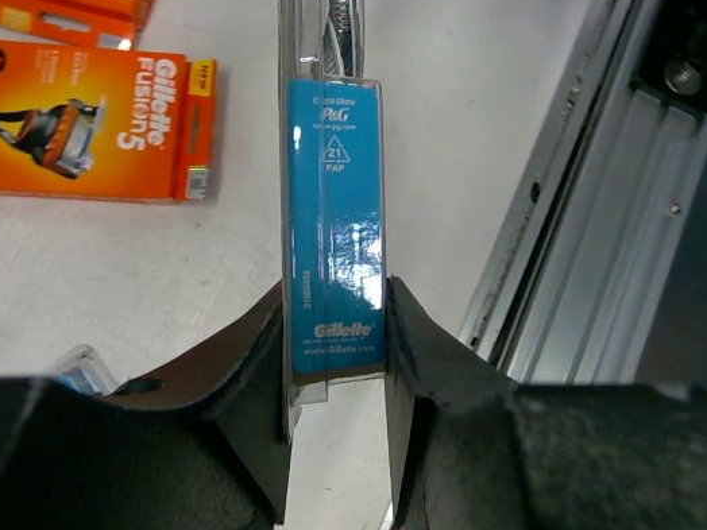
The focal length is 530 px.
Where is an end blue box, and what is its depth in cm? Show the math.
Location: (335, 118)
Edges: (337, 82), (337, 376)
Apparent size = 376 - 82 = 294 px
Real size ≈ 6.8 cm
Distance from the camera = focal length × real size / apparent size = 530 × 6.8 / 294 = 12.3 cm
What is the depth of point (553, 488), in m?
0.030
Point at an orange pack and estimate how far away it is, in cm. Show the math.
Location: (60, 120)
Edges: (67, 196), (77, 47)
Apparent size = √((77 - 67)² + (196 - 47)²) = 149 px
Real size ≈ 10.0 cm
Distance from the camera = focal length × real size / apparent size = 530 × 10.0 / 149 = 35.6 cm
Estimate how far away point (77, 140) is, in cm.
33.6
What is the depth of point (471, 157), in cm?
39.0
